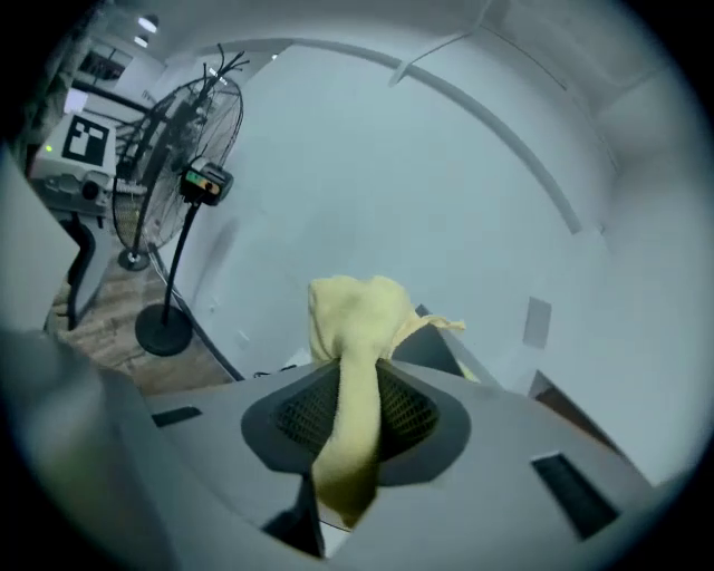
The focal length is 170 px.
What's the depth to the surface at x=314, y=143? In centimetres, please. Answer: Around 65.9 centimetres.
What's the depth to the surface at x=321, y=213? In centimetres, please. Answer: Around 70.3 centimetres.
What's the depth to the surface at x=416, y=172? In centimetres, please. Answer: Around 62.5 centimetres.
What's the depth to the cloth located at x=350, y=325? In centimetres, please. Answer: Around 11.7 centimetres.
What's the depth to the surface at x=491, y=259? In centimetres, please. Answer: Around 63.3 centimetres.
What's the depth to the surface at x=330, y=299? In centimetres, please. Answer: Around 13.6 centimetres.
